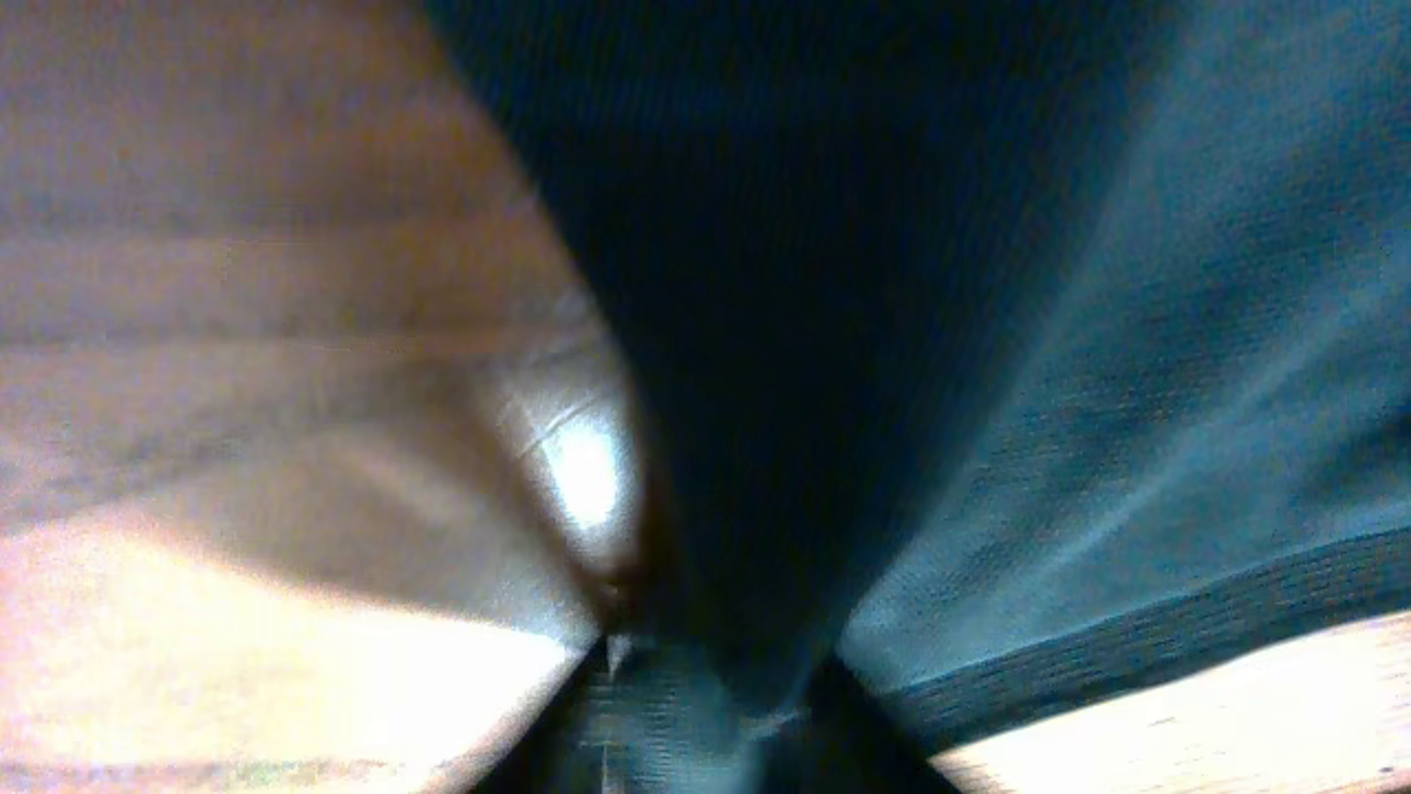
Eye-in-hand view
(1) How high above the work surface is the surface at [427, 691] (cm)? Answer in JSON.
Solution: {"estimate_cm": 0.0}
